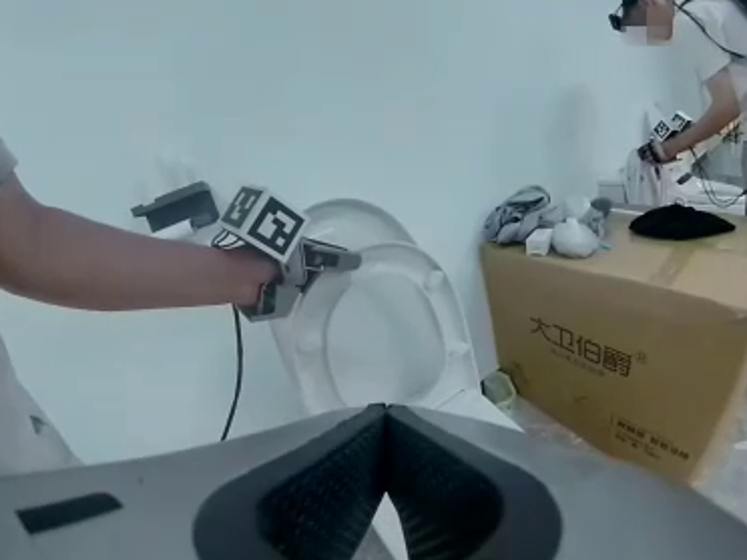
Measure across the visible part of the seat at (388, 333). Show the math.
True size ≈ 39.4 cm
Edges: (293, 376), (458, 302)
Apparent size = sqrt((458 - 293)^2 + (376 - 302)^2) = 181 px
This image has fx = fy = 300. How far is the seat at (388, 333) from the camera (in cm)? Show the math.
Distance from the camera = focal length * true size / apparent size = 300 * 39.4 / 181 = 65.3 cm
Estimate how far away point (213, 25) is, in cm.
61.9
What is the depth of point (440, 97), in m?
0.919
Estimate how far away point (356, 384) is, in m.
0.642
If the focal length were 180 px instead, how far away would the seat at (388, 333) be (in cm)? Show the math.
Distance from the camera = focal length * true size / apparent size = 180 * 39.4 / 181 = 39.2 cm
